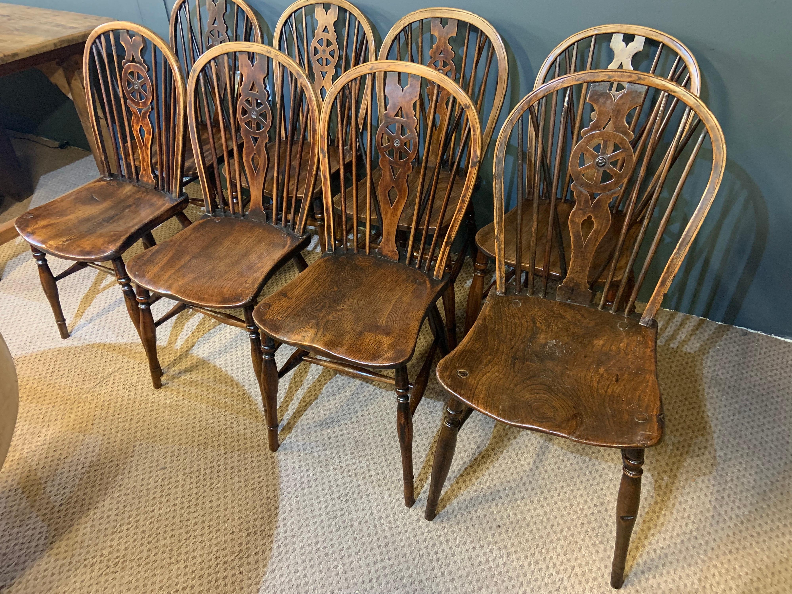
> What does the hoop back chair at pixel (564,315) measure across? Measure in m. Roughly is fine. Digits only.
0.4
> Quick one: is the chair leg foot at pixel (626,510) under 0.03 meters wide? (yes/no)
No
